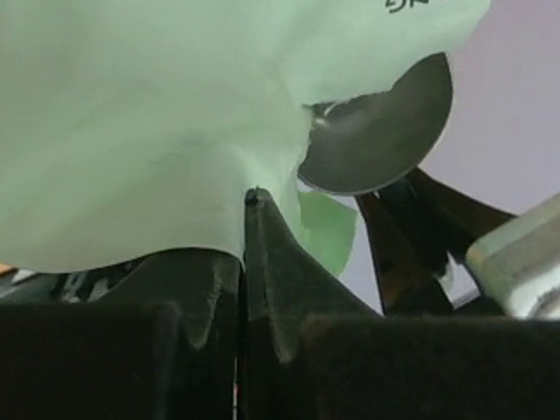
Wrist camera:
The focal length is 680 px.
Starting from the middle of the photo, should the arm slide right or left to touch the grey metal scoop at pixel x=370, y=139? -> right
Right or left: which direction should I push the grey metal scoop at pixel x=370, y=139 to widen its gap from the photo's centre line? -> right
